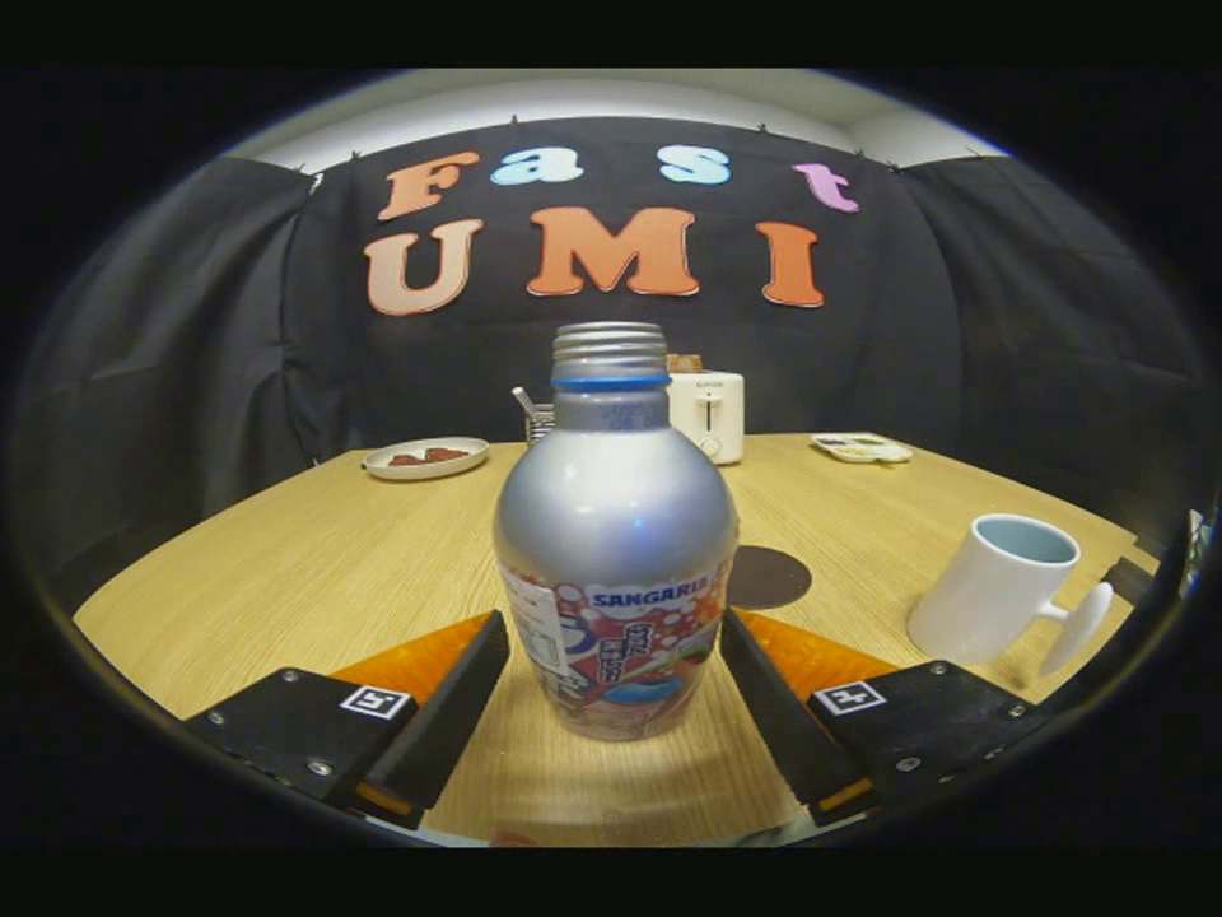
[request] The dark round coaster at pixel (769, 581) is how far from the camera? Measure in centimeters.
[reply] Roughly 22.4 centimeters.
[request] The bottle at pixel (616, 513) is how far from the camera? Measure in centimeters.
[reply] Roughly 9.0 centimeters.
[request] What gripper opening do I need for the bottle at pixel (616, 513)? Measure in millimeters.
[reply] Around 61 millimeters across.
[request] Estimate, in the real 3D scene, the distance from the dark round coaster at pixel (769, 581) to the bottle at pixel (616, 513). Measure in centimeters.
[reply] 17.6 centimeters
